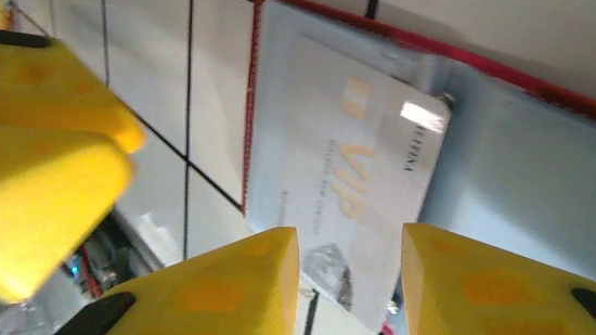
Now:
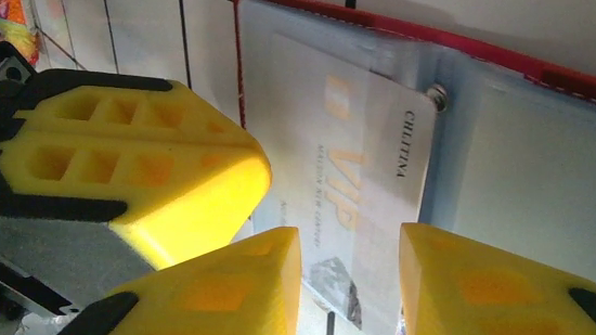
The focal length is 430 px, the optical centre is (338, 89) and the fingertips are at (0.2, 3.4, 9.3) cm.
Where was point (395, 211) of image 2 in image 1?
[399, 201]
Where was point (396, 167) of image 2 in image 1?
[404, 162]
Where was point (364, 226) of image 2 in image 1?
[366, 214]
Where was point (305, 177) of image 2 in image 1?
[311, 168]
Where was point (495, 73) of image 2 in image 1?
[503, 87]
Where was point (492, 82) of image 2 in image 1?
[500, 95]
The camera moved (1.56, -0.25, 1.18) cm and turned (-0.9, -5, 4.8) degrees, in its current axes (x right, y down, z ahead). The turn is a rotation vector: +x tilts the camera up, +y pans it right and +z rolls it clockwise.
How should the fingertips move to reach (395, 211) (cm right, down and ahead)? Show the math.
Same point in image 1: (399, 201)
Lens distortion: small
Corrected for the turn = (399, 201) rotated by (0.9, 5, -4.8) degrees = (447, 189)
Disparity in x = 447 - 395 = 52 px
Pixels from centre = 447 - 338 = 109 px
Depth = (focal length * move right - pixels from centre * move ahead) / disparity = (430 * 1.56 - 109 * 1.18) / 52 = (670.8 - 128.62) / 52 = 542.18 / 52 = 10.4 cm
Right of the camera = (x - centre x) * depth / focal length = (395 - 338) * 10.4 / 430 = 1.4 cm
Down from the camera = (y - centre y) * depth / focal length = (211 - 89) * 10.4 / 430 = 3.0 cm
Offset = (right, down, depth) - fingertips = (1.4, 3.0, 10.4) - (0.2, 3.4, 9.3) = (1.2, -0.4, 1.1) cm
Between the fingers? maybe
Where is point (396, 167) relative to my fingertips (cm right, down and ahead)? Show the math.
Same point in image 1: (404, 162)
Lens distortion: small
Corrected for the turn = (404, 162) rotated by (0.9, 5, -4.8) degrees = (449, 149)
Disparity in x = 449 - 396 = 53 px
Pixels from centre = 449 - 338 = 111 px
Depth = (focal length * move right - pixels from centre * move ahead) / disparity = (430 * 1.56 - 111 * 1.18) / 53 = (670.8 - 130.98) / 53 = 539.82 / 53 = 10.2 cm
Right of the camera = (x - centre x) * depth / focal length = (396 - 338) * 10.2 / 430 = 1.4 cm
Down from the camera = (y - centre y) * depth / focal length = (167 - 89) * 10.2 / 430 = 1.9 cm
Offset = (right, down, depth) - fingertips = (1.4, 1.9, 10.2) - (0.2, 3.4, 9.3) = (1.2, -1.5, 0.9) cm
Between the fingers? no
